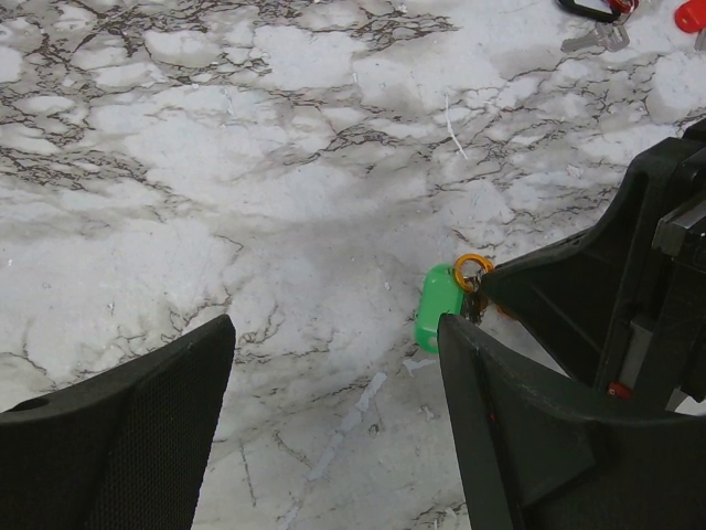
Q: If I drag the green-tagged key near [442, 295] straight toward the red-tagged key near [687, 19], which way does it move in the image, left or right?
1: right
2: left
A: 1
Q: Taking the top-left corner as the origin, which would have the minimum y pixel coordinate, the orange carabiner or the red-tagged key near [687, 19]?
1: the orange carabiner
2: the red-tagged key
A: 2
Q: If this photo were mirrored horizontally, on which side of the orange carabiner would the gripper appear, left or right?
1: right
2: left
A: 1
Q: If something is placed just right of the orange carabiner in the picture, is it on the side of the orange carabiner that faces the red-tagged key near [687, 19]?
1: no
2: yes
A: 2
